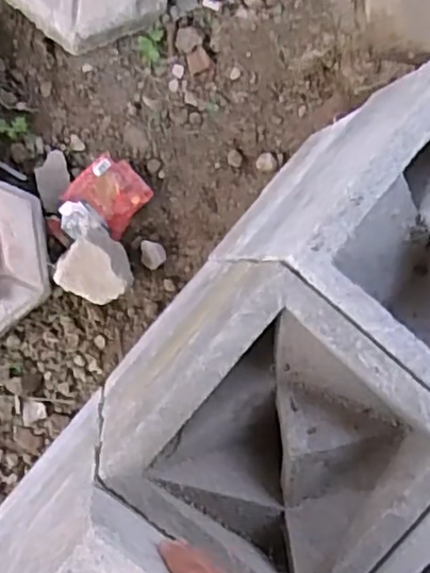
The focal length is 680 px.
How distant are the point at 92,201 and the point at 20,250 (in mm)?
107

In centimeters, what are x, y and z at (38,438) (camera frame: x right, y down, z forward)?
(-22.6, 19.6, 84.2)

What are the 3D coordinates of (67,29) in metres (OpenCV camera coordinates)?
(-0.169, -0.291, 0.788)

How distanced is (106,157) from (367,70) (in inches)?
12.99

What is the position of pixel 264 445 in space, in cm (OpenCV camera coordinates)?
(3.8, 12.4, 52.0)

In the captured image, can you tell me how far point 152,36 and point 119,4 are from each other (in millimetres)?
64

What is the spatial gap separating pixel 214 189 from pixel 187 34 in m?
0.187

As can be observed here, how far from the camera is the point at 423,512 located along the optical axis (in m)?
0.486

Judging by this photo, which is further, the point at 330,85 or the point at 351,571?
the point at 330,85

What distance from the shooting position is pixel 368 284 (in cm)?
51.6

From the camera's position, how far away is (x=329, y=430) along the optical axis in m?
0.508

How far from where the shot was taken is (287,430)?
0.500m

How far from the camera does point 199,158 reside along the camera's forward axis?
2.818ft

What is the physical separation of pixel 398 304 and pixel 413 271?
1.18 inches

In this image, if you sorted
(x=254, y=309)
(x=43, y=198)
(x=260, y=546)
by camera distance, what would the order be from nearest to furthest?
(x=254, y=309), (x=260, y=546), (x=43, y=198)

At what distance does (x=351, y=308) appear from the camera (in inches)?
18.96

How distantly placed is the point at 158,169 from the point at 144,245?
9.5 centimetres

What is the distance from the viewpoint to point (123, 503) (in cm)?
46.5

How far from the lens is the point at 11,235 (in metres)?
0.779

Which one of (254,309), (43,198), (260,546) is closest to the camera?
(254,309)

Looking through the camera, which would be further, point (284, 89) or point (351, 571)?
point (284, 89)

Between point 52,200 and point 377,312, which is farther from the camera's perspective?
point 52,200

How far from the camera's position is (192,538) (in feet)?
1.545
